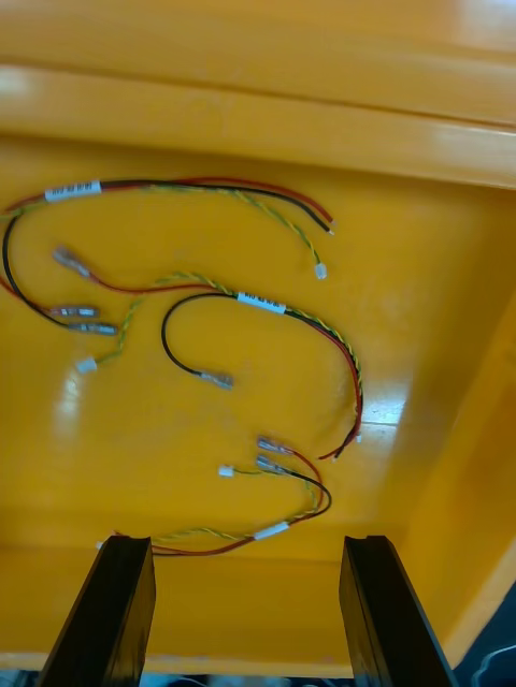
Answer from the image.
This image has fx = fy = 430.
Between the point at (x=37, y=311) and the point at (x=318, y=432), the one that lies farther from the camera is the point at (x=318, y=432).
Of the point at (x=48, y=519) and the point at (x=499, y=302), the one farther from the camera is the point at (x=48, y=519).
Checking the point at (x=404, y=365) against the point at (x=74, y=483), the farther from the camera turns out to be the point at (x=74, y=483).
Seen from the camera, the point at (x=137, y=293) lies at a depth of 19.5 cm.
